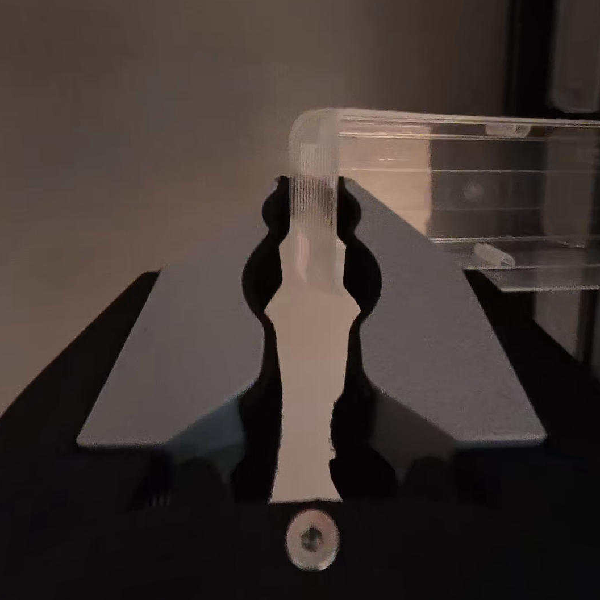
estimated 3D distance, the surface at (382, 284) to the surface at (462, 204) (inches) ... 4
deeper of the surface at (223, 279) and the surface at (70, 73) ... surface at (70, 73)
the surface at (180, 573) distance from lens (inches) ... 2
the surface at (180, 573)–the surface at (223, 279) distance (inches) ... 2
